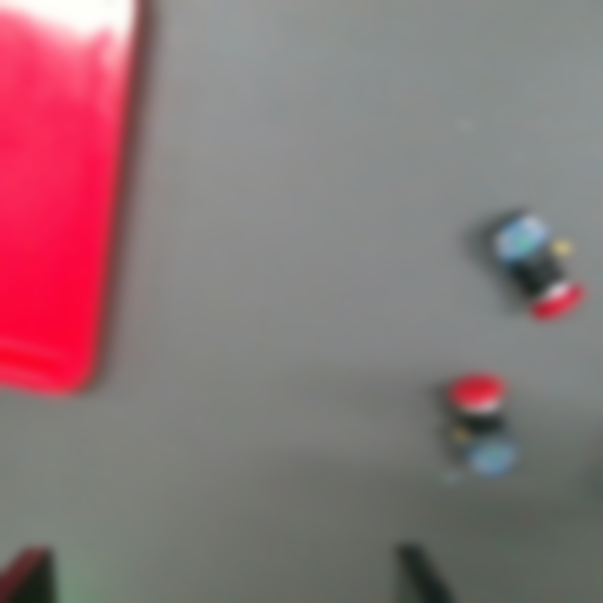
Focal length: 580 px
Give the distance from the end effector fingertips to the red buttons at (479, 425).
0.354 meters.

